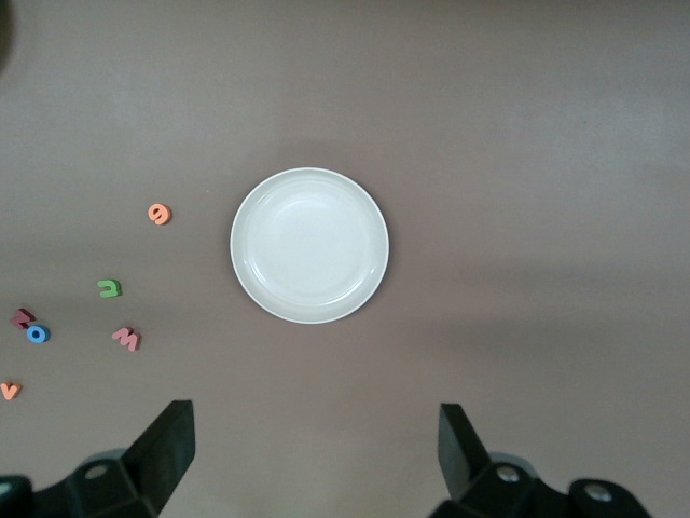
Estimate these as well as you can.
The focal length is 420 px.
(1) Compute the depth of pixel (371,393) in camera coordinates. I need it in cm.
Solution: Looking through the camera, pixel (371,393) is about 58.5 cm away.
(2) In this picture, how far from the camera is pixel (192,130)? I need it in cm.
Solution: Seen from the camera, pixel (192,130) lies at a depth of 52.2 cm.
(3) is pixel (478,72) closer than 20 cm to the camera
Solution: nope
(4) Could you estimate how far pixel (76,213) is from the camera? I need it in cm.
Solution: From the lens, pixel (76,213) is about 54.6 cm away.
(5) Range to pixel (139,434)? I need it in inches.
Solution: From where the picture was taken, pixel (139,434) is about 24.0 in away.
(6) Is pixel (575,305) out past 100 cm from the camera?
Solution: nope
